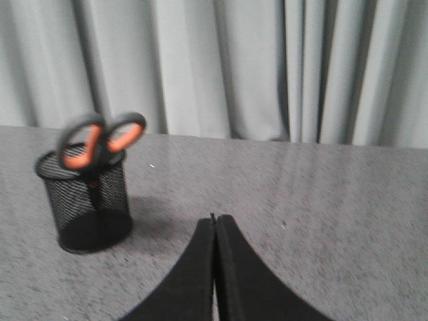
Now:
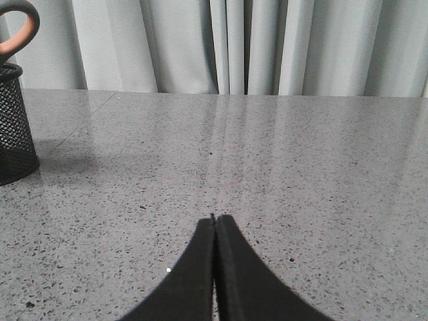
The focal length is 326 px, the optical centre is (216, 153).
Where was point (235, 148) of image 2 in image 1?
[307, 216]
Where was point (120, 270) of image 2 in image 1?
out of view
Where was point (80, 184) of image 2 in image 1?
[167, 254]
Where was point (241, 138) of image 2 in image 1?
[314, 204]
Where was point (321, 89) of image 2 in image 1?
[401, 137]
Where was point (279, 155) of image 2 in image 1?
[354, 230]
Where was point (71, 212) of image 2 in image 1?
hidden
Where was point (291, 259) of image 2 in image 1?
out of view
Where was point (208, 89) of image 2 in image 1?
[280, 134]
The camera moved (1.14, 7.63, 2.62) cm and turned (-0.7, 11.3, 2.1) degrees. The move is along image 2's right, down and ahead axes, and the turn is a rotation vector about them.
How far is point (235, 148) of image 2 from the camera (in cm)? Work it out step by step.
Same point in image 1: (307, 216)
Lens distortion: small
Corrected for the turn = (307, 216) rotated by (0.7, -11.3, -2.1) degrees = (242, 208)
Parallax in y = 208 - 148 = 60 px
Pixels from centre = 208 - 153 = 55 px
Depth = (focal length × move down - pixels from centre × move ahead) / parallax = (326 × 7.63 - 55 × 2.62) / 60 = (2487.38 - 144.1) / 60 = 2343.28 / 60 = 39.1 cm
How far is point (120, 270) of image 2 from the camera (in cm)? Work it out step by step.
Same point in image 1: out of view, so can't triangulate
Depth by eye ≈ 21.3 cm
